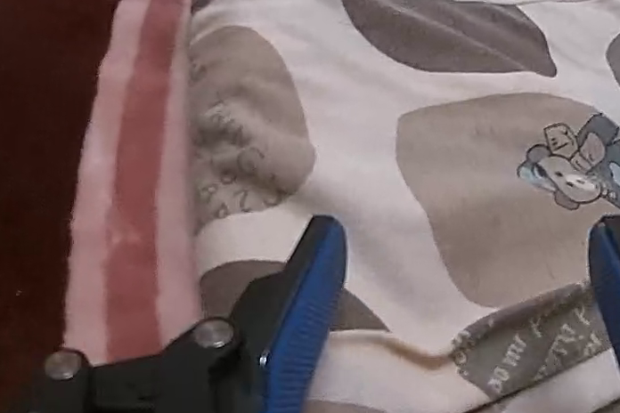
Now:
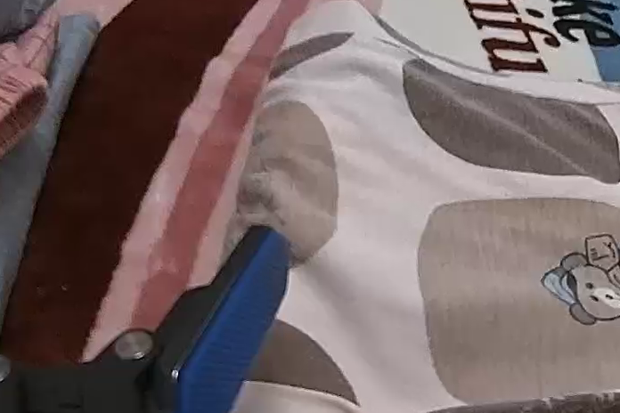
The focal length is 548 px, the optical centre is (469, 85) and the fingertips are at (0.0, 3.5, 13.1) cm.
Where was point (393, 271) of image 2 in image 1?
[384, 185]
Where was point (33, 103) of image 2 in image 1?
out of view
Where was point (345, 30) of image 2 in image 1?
out of view
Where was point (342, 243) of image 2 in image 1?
[326, 166]
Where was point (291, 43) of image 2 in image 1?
out of view
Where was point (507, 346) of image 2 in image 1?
[513, 242]
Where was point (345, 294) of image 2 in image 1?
[347, 218]
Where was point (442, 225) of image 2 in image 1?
[410, 134]
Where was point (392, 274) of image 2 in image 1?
[384, 189]
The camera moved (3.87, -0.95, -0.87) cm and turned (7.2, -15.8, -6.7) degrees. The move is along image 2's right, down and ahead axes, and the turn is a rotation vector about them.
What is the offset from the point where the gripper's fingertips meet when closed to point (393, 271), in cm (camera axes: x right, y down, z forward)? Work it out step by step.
In image 1: (384, 185)
Lens distortion: small
Corrected for the turn = (384, 185) rotated by (-7.2, 15.8, 6.7) degrees = (520, 255)
Disparity in x = 520 − 393 = 127 px
Pixels from centre = 520 − 469 = 51 px
Depth = (focal length × move right − pixels from centre × move ahead) ÷ disparity = (548 × 3.87 − 51 × (-0.87)) ÷ 127 = (2120.76 − (-44.37)) ÷ 127 = 2165.13 ÷ 127 = 17.0 cm
Right of the camera ≈ -2.5 cm
Down from the camera ≈ 6.0 cm
From the fingertips = (right, down, depth) − fingertips = (-2.5, 6.0, 17.0) − (0.0, 3.5, 13.1) = (-2.5, 2.5, 3.9) cm
Is that point where the fingertips would close? no
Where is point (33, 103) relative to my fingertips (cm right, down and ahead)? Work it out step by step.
In image 1: out of view, so can't triangulate
Depth ≈ 15.2 cm
Right of the camera ≈ -15.8 cm
Down from the camera ≈ 0.7 cm
From the fingertips = (right, down, depth) − fingertips = (-15.8, 0.7, 15.2) − (0.0, 3.5, 13.1) = (-15.8, -2.8, 2.1) cm
Is that point where the fingertips would close? no
